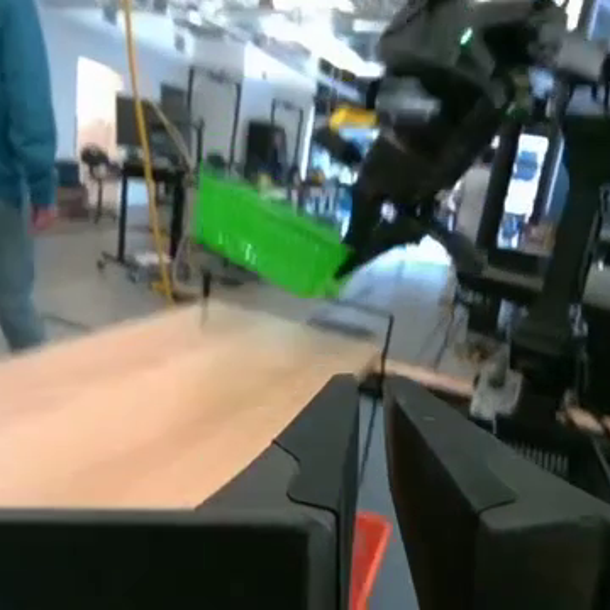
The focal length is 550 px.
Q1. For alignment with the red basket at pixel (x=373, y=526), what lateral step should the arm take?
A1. Right: 3.1 centimeters.

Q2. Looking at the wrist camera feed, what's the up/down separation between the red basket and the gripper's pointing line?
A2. Down: 22.8 centimeters.

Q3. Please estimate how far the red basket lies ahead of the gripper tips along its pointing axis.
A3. 22.5 centimeters.

